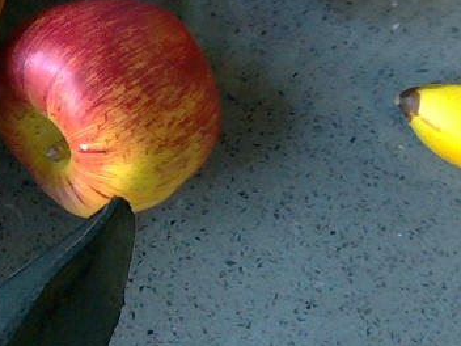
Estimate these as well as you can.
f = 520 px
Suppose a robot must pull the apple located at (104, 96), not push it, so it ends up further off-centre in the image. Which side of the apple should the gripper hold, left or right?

left

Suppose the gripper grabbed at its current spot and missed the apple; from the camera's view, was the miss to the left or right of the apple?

right

